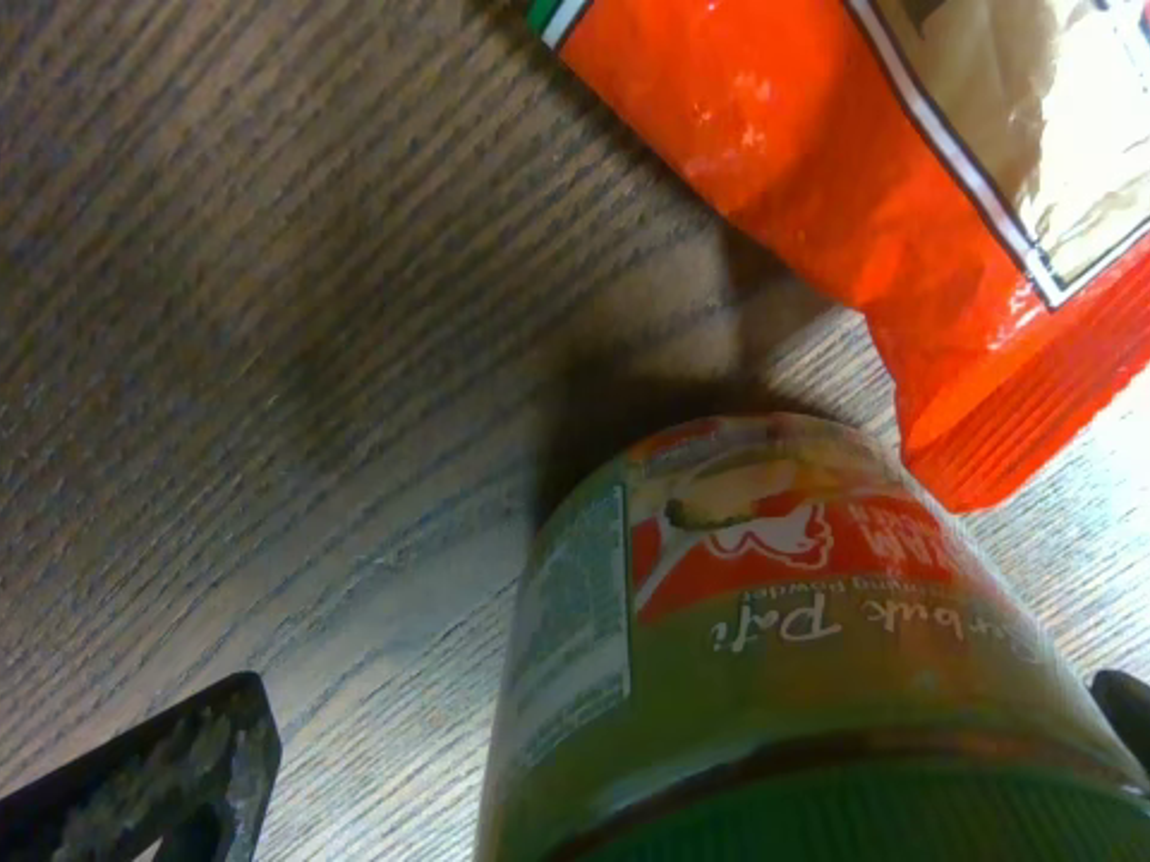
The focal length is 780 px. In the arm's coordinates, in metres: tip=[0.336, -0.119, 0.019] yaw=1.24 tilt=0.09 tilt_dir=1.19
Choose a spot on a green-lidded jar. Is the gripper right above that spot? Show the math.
Green-lidded jar: at (794, 695)
Going straight down, the gripper lands at: (666, 576)
Gap right in the image ≈ 0.006 m
Gap up in the image ≈ 0.029 m, ignoring height (the point only appears below the landing spot because of the viewpoint)
Image right, in the arm's axes = (cos(yaw), sin(yaw)) = (cos(1.24), sin(1.24)) = (0.325, 0.946)
Image up, in the arm's axes = (-sin(yaw), cos(yaw)) = (-0.946, 0.325)
Move = gap right · image right + gap up · image up = 0.006 · (0.325, 0.946) + 0.029 · (-0.946, 0.325) = (-0.025, 0.015) m
New position = tip + move = (0.336, -0.119) + (-0.025, 0.015) = (0.311, -0.104) m
Length of the move = √((-0.025)² + 0.015²) = 0.029 m
Lined up (within 0.02 m)? 0.029 ≥ 0.02, so no
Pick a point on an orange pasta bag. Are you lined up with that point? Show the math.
Orange pasta bag: at (1017, 166)
Going straight down, the gripper lands at: (666, 576)
Gap right in the image ≈ 0.028 m
Gap up in the image ≈ 0.064 m
Image right, in the arm's axes = (cos(yaw), sin(yaw)) = (cos(1.24), sin(1.24)) = (0.325, 0.946)
Image up, in the arm's axes = (-sin(yaw), cos(yaw)) = (-0.946, 0.325)
Move = gap right · image right + gap up · image up = 0.028 · (0.325, 0.946) + 0.064 · (-0.946, 0.325) = (-0.051, 0.047) m
New position = tip + move = (0.336, -0.119) + (-0.051, 0.047) = (0.285, -0.072) m
Length of the move = √((-0.051)² + 0.047²) = 0.069 m
Lined up (within 0.02 m)? 0.069 ≥ 0.02, so no
